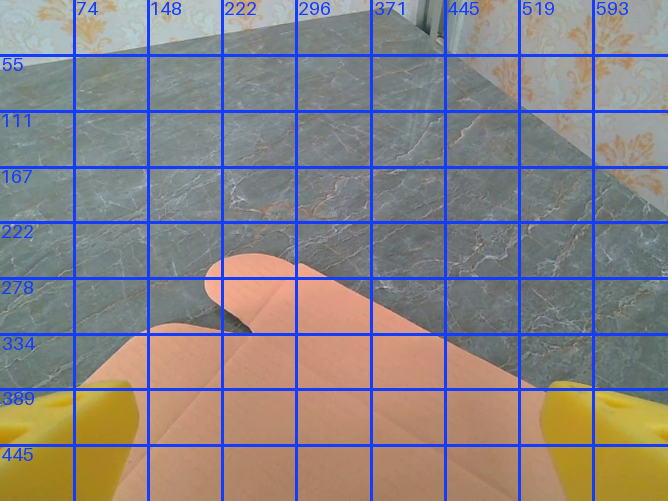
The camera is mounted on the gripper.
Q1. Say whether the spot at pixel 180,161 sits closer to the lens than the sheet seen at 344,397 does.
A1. No

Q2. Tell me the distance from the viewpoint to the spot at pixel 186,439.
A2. 15.2 cm

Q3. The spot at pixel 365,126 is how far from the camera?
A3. 28.9 cm

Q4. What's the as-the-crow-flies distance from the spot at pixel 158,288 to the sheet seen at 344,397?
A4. 10.5 cm

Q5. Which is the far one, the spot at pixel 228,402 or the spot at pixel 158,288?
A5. The spot at pixel 158,288

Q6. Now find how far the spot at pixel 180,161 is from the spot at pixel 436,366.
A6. 20.3 cm

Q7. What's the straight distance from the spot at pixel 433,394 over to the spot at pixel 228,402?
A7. 8.2 cm

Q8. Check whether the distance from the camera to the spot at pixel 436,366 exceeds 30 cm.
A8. No

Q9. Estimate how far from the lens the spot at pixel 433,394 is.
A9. 16.3 cm

